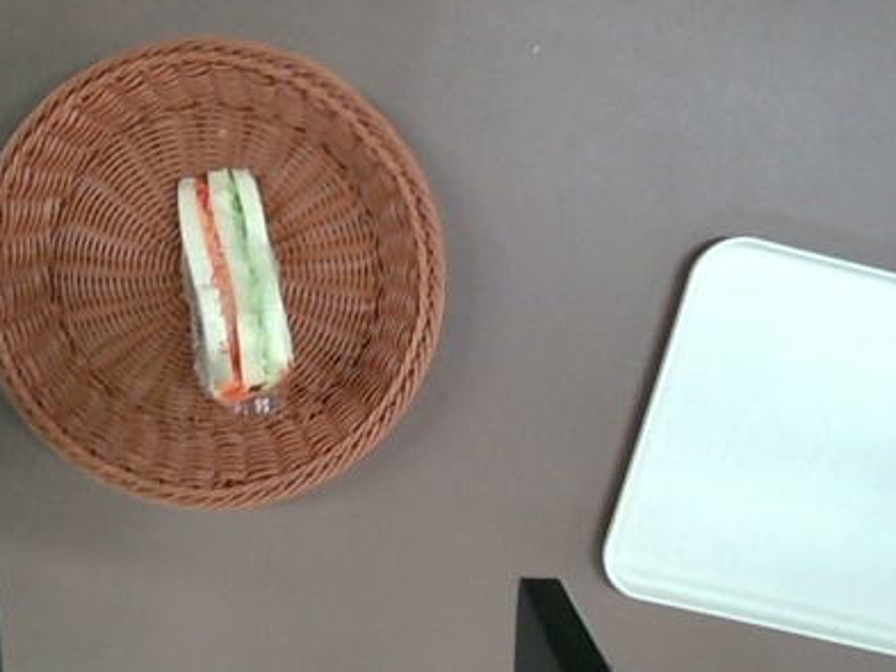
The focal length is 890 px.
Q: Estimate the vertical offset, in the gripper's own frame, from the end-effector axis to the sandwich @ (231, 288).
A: Up: 0.7 centimetres
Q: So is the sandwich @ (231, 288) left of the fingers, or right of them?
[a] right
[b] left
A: b
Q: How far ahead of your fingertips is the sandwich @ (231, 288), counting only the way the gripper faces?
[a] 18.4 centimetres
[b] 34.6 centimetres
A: b
